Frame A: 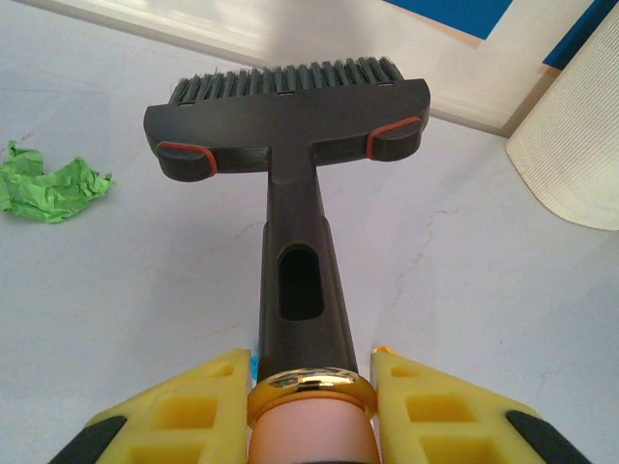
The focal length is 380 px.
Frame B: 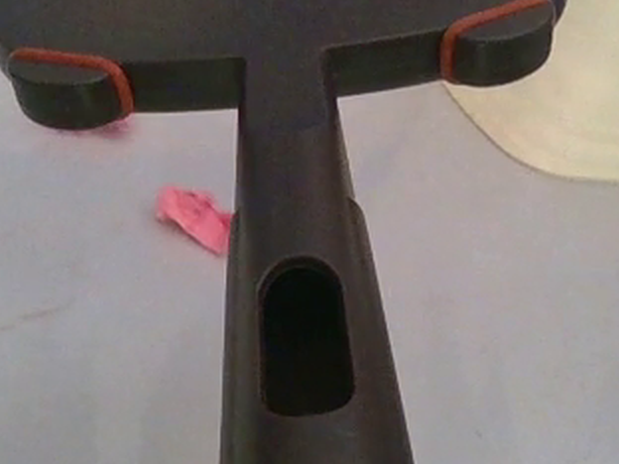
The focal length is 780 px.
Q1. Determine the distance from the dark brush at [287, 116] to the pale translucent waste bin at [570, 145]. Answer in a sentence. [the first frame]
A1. The Euclidean distance from the dark brush at [287, 116] to the pale translucent waste bin at [570, 145] measures 0.535 m.

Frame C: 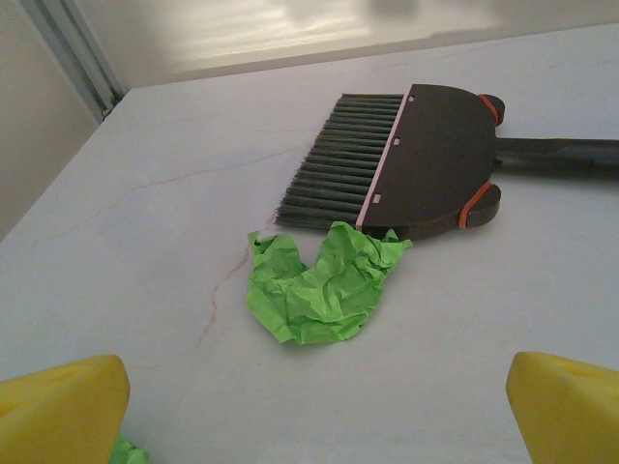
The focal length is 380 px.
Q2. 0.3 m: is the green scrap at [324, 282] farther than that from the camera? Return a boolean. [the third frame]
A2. false

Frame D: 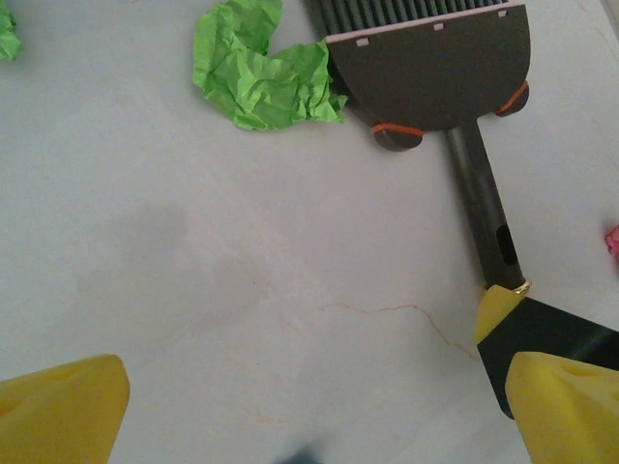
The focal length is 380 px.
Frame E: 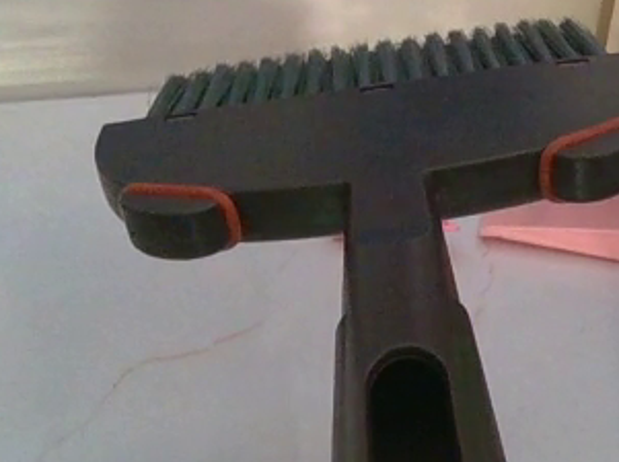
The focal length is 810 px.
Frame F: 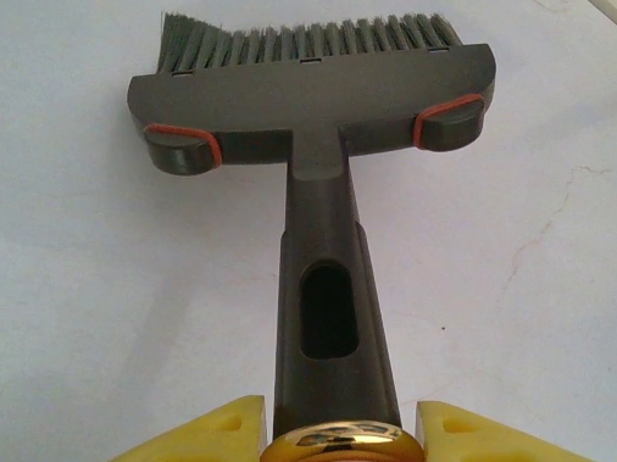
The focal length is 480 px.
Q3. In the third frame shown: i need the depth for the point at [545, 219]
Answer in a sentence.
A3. As far as I can tell, the point at [545, 219] is 0.202 m from the camera.

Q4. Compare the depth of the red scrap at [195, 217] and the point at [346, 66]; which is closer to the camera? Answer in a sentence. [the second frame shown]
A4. Comparing the red scrap at [195, 217] with the point at [346, 66], the nearer to the camera is the point at [346, 66].

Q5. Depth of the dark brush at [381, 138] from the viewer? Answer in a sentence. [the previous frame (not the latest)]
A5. The dark brush at [381, 138] is at a depth of 0.188 m.

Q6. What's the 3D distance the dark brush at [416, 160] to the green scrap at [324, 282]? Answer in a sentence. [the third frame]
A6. distance from the dark brush at [416, 160] to the green scrap at [324, 282] is roughly 0.101 m

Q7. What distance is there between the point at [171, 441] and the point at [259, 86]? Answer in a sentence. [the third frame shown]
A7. The 3D distance between the point at [171, 441] and the point at [259, 86] comes to 0.319 m.

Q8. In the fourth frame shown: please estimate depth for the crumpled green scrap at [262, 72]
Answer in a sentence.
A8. The camera is separated from the crumpled green scrap at [262, 72] by 0.180 m.

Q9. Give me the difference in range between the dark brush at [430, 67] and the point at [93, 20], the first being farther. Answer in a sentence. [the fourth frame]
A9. The depth of the dark brush at [430, 67] minus the depth of the point at [93, 20] comes out to 0.050 m.

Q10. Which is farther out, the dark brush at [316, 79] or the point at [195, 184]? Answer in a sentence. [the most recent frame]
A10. Looking at the dark brush at [316, 79] and the point at [195, 184], the one further back is the point at [195, 184].

